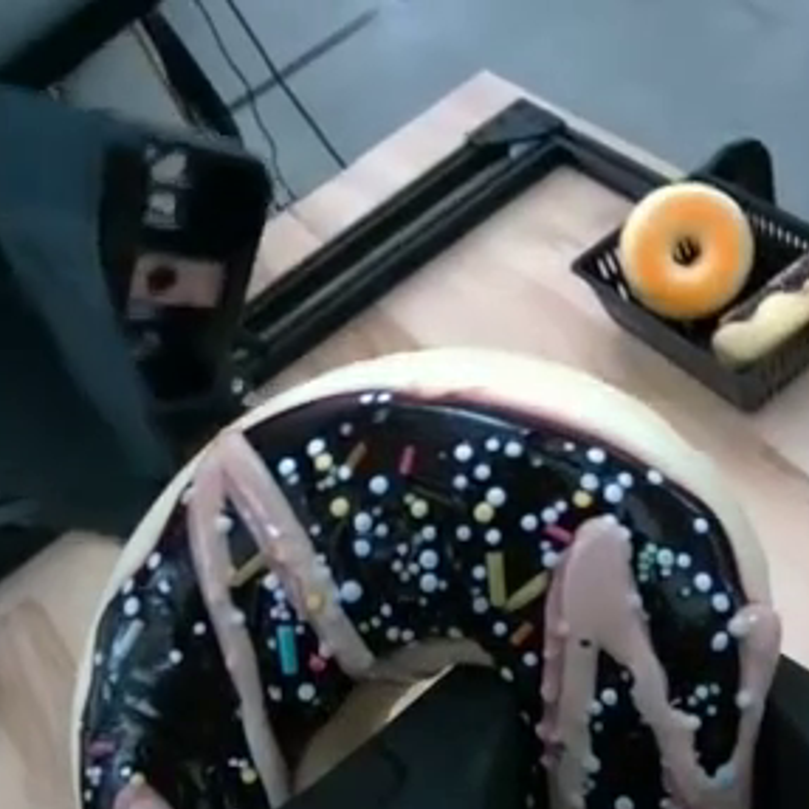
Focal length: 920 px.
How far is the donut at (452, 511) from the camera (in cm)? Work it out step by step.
Actual size ≈ 6.6 cm
Edge pixels: (137, 532), (752, 772)
Apparent size = sqrt((752 - 137)^2 + (772 - 532)^2) = 660 px
Depth = focal length * actual size / apparent size = 920 * 6.6 / 660 = 9.2 cm
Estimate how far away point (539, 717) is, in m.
0.084
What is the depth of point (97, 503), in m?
0.119
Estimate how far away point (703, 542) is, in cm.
8.4
